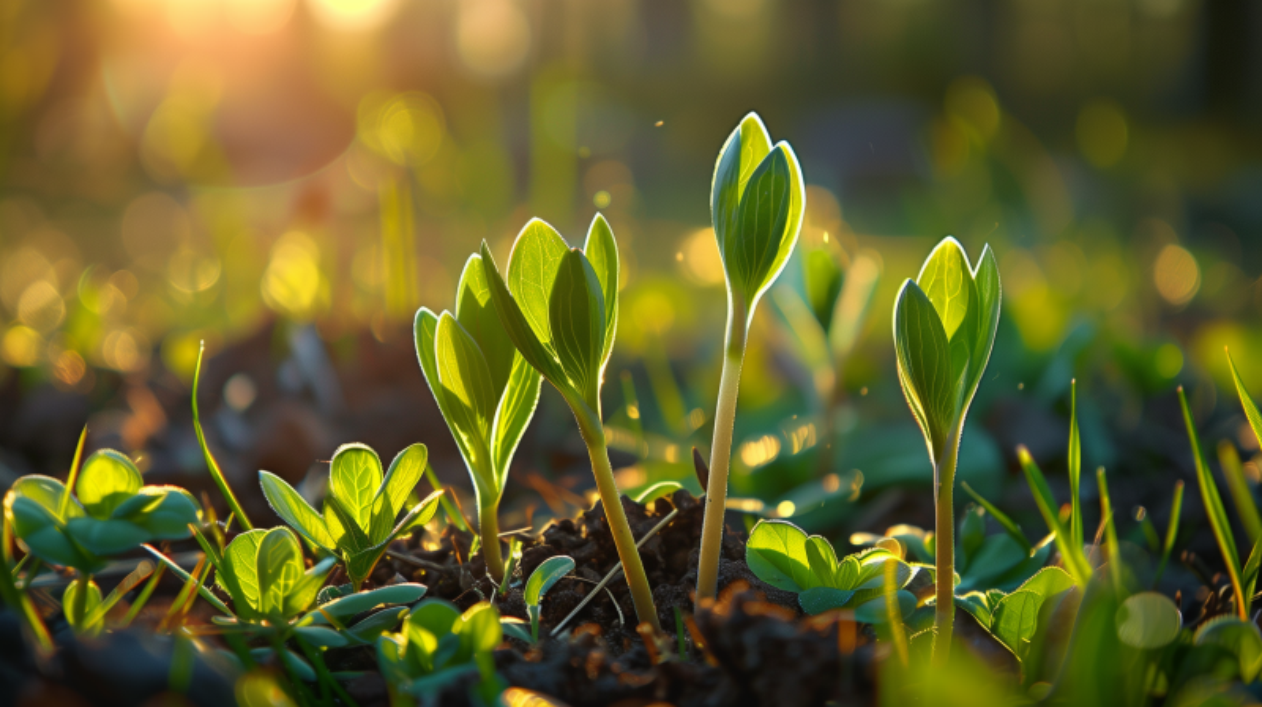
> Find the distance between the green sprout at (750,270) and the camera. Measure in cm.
17.4 cm from the camera.
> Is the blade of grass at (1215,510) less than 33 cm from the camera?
yes
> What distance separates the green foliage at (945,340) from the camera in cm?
Approximately 16.9 cm.
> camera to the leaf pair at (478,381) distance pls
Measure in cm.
Estimated at 18.4 cm.
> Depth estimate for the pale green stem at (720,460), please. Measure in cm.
17.5 cm, roughly.
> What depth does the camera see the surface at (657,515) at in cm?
It's about 21.1 cm away.
